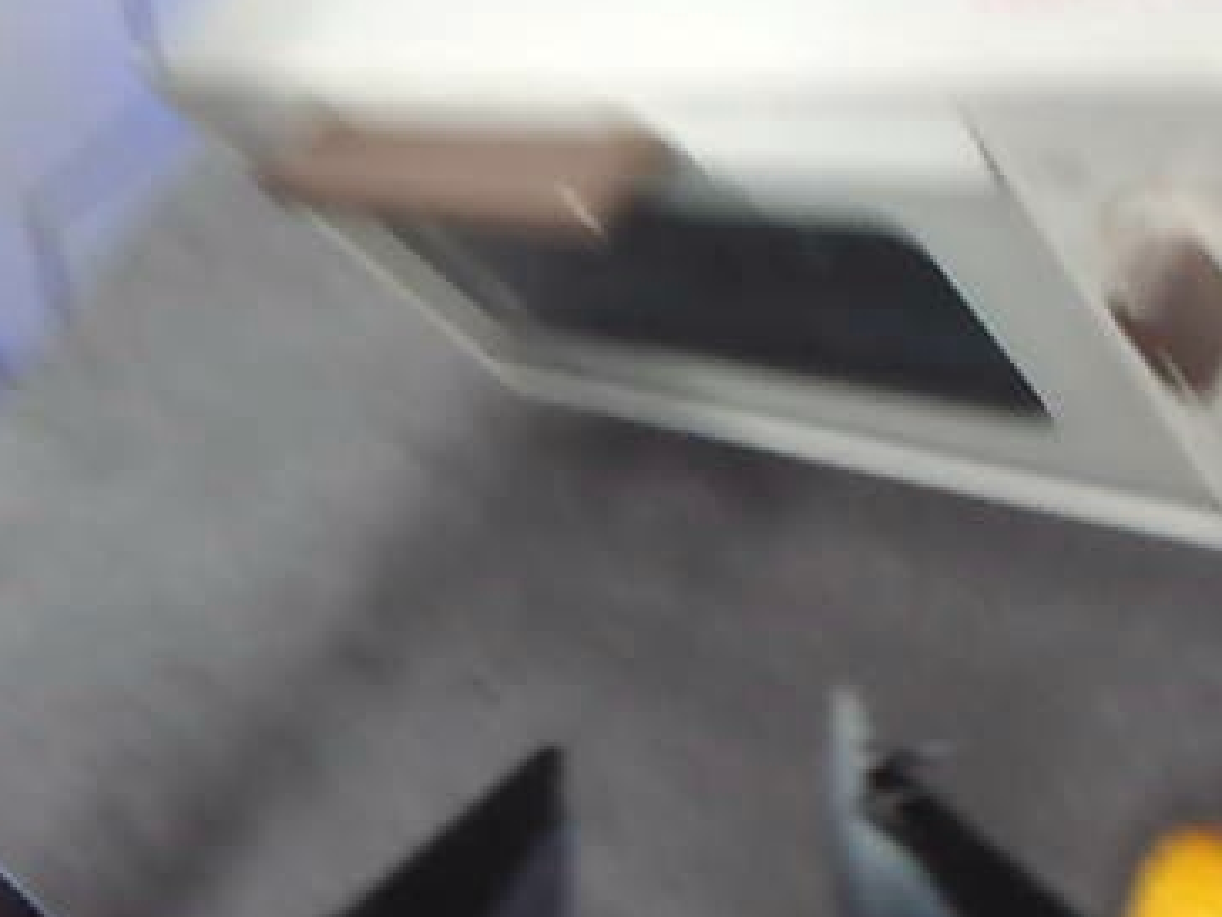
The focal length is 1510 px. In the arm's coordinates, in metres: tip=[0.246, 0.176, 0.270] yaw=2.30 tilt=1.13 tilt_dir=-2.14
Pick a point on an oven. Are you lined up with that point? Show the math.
Oven: pixel (958, 132)
Where the gripper would land, going straight down: below the picture
Error right in the picture ≈ 0.015 m
Error up in the picture ≈ 0.153 m
Picture right, in the arm's axes = (cos(yaw), sin(yaw)) = (cos(2.30), sin(2.30)) = (-0.666, 0.746)
Picture up, in the arm's axes = (-sin(yaw), cos(yaw)) = (-0.746, -0.666)
Move = error right * picture right + error up * picture up = 0.015 * (-0.666, 0.746) + 0.153 * (-0.746, -0.666) = (-0.124, -0.091) m
New position = tip + move = (0.246, 0.176) + (-0.124, -0.091) = (0.122, 0.085) m
Length of the move = sqrt((-0.124)^2 + (-0.091)^2) = 0.154 m
Lined up (within 0.02 m)? 0.154 >= 0.02, so no
